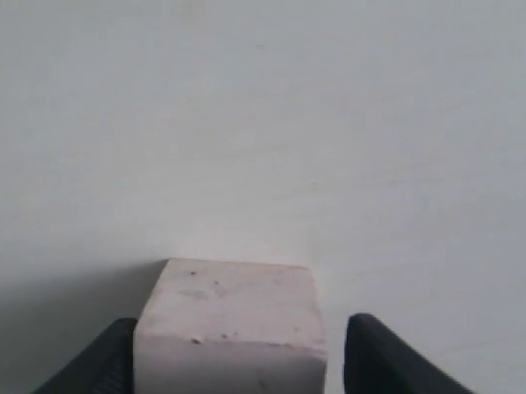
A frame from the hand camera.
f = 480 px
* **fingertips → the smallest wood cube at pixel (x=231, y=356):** 2.2 centimetres
